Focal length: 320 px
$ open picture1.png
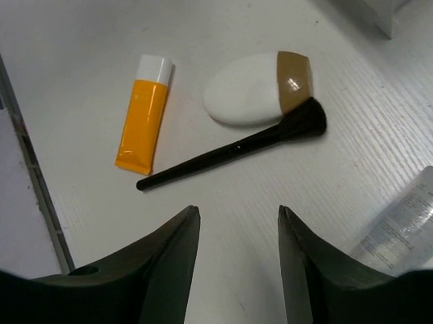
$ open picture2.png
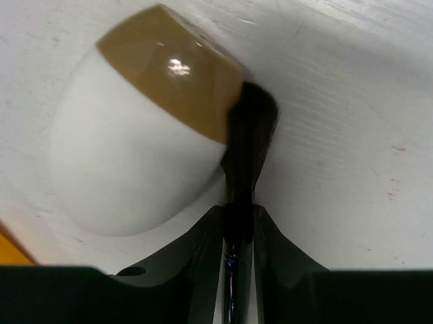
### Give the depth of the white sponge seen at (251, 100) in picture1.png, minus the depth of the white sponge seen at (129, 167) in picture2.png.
14.7 cm

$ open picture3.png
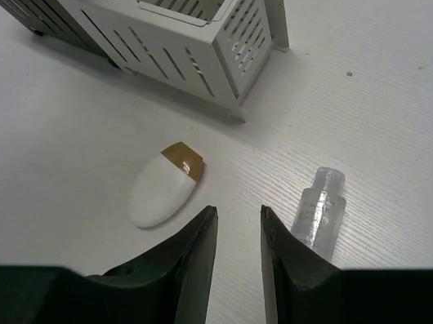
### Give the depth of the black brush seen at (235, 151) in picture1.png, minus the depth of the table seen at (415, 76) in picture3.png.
-5.8 cm

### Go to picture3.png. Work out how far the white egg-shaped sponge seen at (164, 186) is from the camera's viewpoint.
33.2 cm

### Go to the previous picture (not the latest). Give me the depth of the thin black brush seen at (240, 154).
12.4 cm

